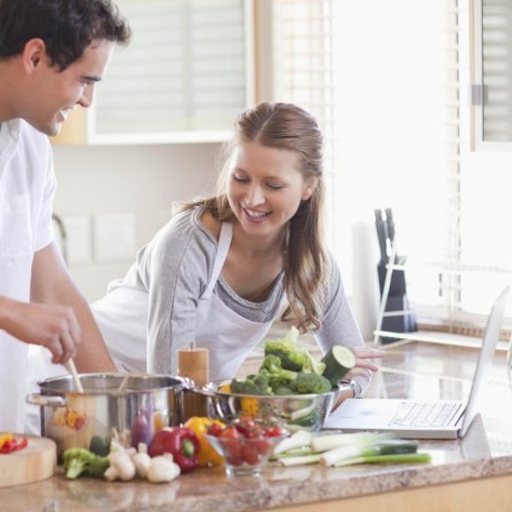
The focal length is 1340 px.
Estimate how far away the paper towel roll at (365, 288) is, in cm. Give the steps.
Edges: (365, 220), (365, 340)
Actual size ~ 32.8 cm
Apparent size = 340 - 220 = 120 px
Distance = focal length * actual size / apparent size = 1340 * 32.8 / 120 = 366.3 cm
